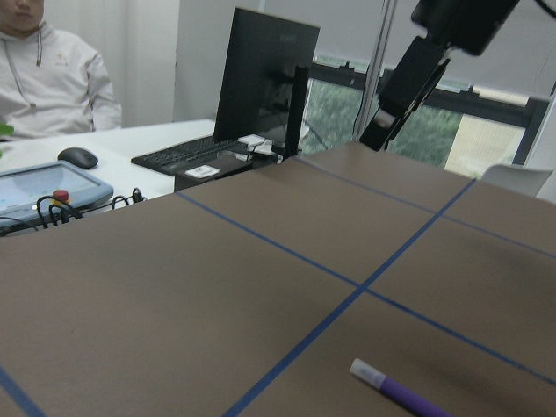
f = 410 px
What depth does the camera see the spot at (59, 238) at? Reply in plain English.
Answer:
Maybe 53 centimeters.
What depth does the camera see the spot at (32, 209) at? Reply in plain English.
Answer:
Maybe 70 centimeters.
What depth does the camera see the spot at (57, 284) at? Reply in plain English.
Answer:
Maybe 46 centimeters.
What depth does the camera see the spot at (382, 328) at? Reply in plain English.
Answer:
Maybe 47 centimeters.
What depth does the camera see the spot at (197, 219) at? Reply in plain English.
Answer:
Maybe 60 centimeters.
